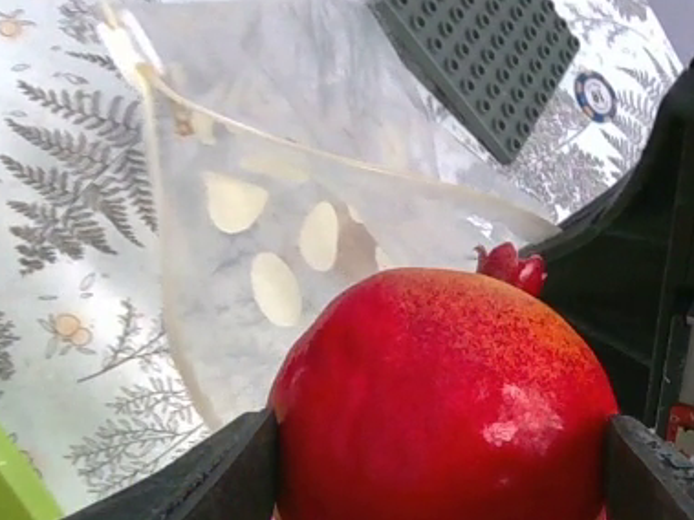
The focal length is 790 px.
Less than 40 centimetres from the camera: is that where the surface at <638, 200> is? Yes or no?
yes
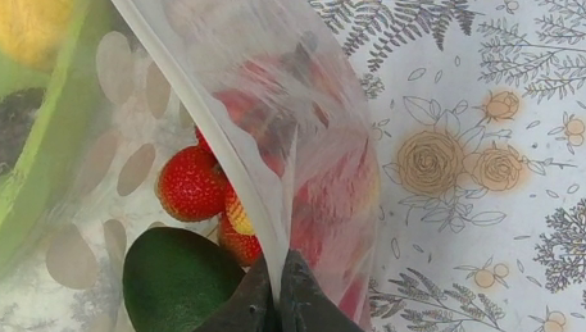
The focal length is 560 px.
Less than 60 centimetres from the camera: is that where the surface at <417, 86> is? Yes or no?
yes
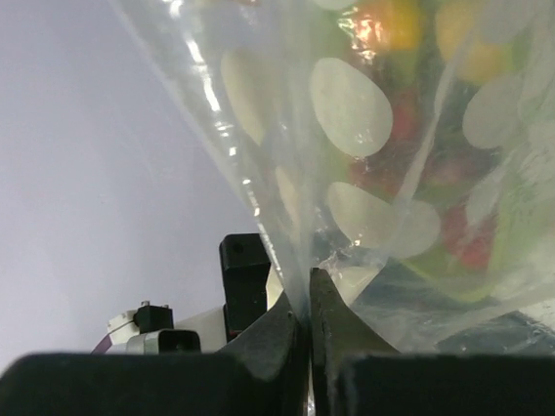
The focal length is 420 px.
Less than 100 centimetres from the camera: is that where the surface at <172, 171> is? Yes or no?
yes
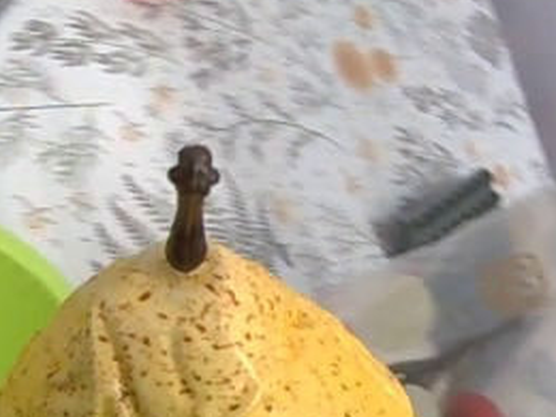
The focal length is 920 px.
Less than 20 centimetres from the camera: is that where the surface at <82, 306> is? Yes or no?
yes
